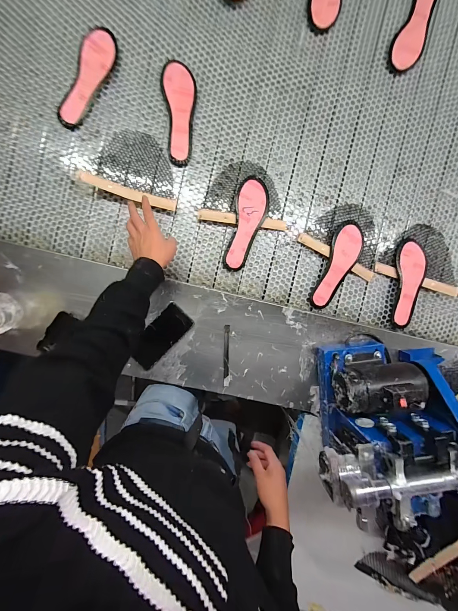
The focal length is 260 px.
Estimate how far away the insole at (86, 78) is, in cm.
59.7
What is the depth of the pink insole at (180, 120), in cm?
61.3
